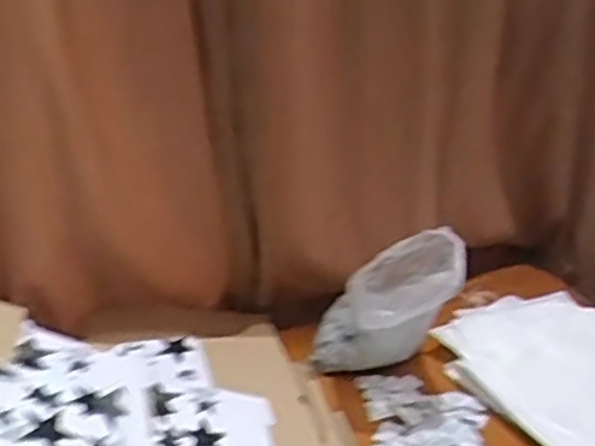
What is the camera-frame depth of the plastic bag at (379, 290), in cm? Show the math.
Edge pixels: (447, 226), (342, 371)
Actual size parallel to the image plane ≈ 27.8 cm
Size in pixels = √((447 - 342)² + (371 - 226)²) = 179 px
Focal length ≈ 790 px
Distance = focal length × actual size / size in pixels = 790 × 27.8 / 179 = 122.7 cm
